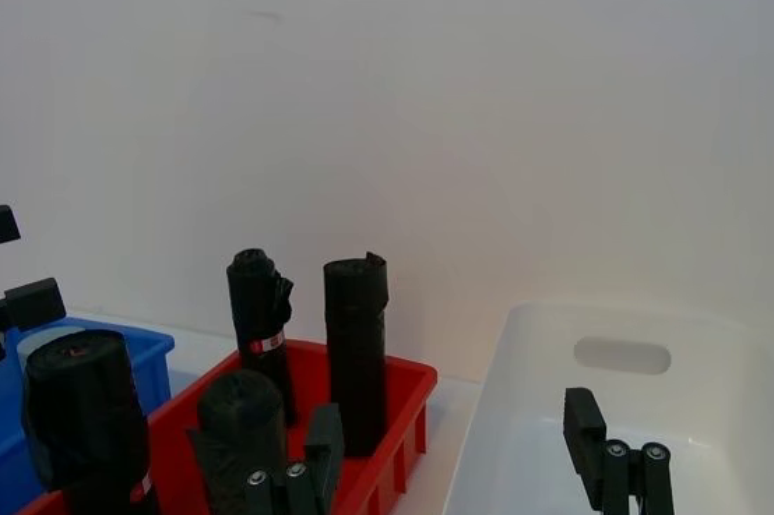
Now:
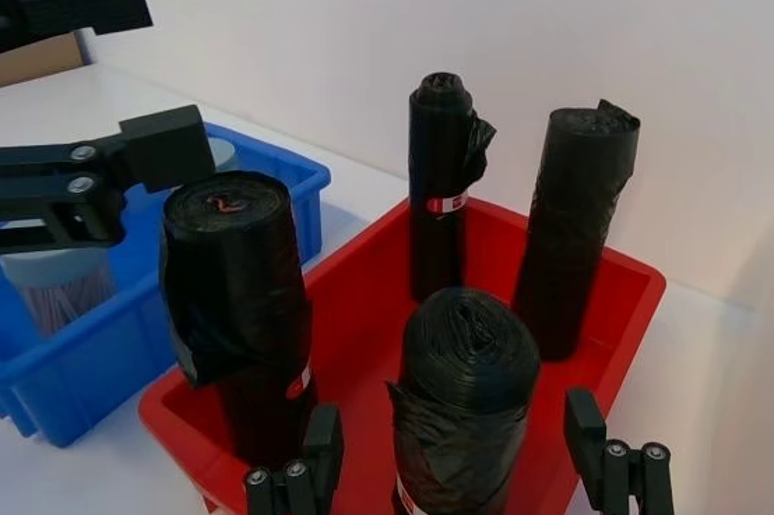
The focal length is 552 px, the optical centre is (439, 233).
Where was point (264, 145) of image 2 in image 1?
[114, 326]
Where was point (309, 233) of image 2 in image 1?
[157, 391]
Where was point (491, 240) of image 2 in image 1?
[309, 370]
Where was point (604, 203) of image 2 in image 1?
[372, 321]
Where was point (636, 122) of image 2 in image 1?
[382, 261]
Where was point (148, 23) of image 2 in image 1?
[17, 236]
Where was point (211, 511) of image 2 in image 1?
out of view
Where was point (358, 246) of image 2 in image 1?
[195, 389]
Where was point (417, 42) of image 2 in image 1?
[242, 229]
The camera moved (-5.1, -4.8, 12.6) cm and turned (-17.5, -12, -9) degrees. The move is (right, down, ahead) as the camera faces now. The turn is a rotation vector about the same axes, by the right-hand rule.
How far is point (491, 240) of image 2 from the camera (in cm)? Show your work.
In image 1: (309, 370)
Lens distortion: small
With the camera's turn undone = (309, 370) rotated by (17.5, 12, 9) degrees = (423, 185)
Disparity in x = 423 - 491 = -68 px
Pixels from centre = 423 - 439 = -16 px
Depth = (focal length * move right - pixels from centre * move ahead) / disparity = (552 * (-5.1) - (-16) * 12.6) / (-68) = (-2815.2 - (-201.6)) / (-68) = -2613.6 / (-68) = 38.4 cm
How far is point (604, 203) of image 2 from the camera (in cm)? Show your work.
In image 1: (372, 321)
Lens distortion: small
With the camera's turn undone = (372, 321) rotated by (17.5, 12, 9) degrees = (489, 149)
Disparity in x = 489 - 604 = -115 px
Pixels from centre = 489 - 439 = 50 px
Depth = (focal length * move right - pixels from centre * move ahead) / disparity = (552 * (-5.1) - 50 * 12.6) / (-115) = (-2815.2 - 630) / (-115) = -3445.2 / (-115) = 30.0 cm
